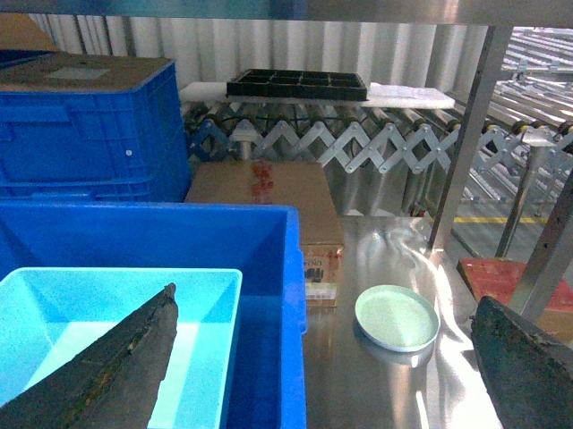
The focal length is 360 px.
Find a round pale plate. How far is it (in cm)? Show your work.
Position in the image: (395, 316)
Edges: (359, 297), (433, 339)
Size in the image = √((433 − 359)² + (339 − 297)²) = 85 px
Physical size ≈ 17.9 cm
Depth = focal length × physical size ÷ size in the image = 360 × 17.9 ÷ 85 = 75.8 cm
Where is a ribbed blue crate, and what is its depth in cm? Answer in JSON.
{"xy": [98, 147], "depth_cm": 62.6}
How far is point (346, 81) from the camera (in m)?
1.235
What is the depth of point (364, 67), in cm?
152.2
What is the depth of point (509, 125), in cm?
109.2
